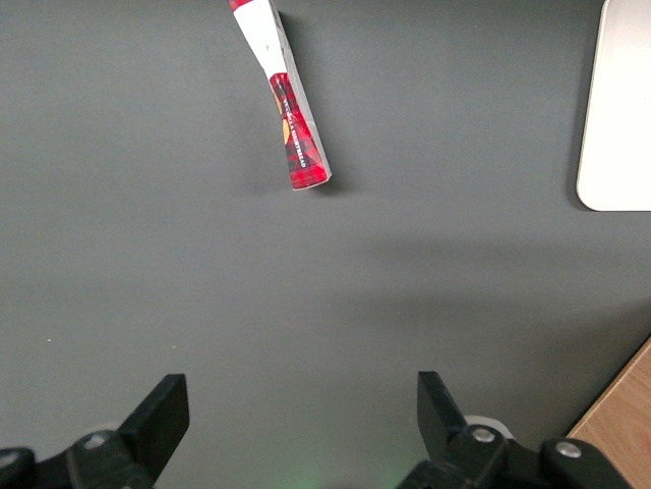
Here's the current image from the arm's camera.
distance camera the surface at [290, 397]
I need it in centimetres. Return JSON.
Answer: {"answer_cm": 63.7}
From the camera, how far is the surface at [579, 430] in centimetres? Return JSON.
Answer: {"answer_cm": 58.0}
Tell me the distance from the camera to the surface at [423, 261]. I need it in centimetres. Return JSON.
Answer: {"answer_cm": 55.7}
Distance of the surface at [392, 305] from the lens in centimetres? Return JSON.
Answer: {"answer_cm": 57.8}
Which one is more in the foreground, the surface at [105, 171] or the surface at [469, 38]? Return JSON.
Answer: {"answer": "surface at [469, 38]"}
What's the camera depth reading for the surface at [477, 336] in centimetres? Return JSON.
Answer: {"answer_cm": 58.1}
